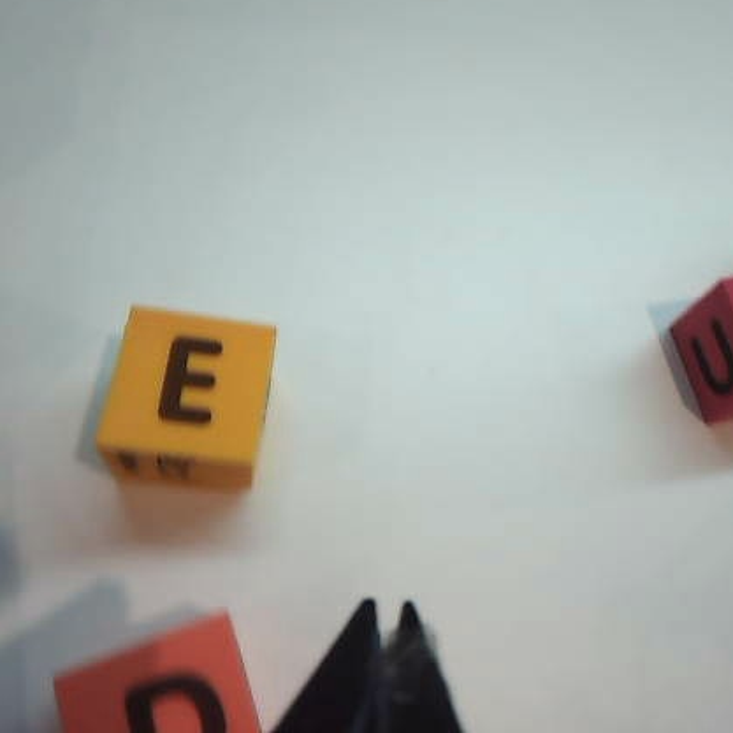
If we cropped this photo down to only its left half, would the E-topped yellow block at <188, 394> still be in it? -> yes
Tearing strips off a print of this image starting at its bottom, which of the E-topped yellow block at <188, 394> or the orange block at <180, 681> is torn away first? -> the orange block
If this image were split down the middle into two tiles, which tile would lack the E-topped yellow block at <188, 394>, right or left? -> right
